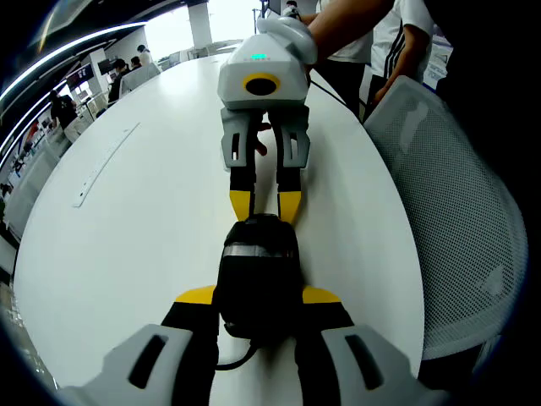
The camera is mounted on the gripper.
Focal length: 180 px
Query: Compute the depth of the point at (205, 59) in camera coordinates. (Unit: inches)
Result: 43.2 in
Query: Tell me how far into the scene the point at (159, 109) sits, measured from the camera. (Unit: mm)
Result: 416 mm
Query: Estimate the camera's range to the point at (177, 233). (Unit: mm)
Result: 185 mm
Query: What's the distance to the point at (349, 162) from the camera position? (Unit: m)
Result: 0.246 m
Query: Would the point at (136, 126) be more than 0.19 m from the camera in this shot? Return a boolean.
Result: true
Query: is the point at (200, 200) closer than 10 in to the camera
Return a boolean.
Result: true
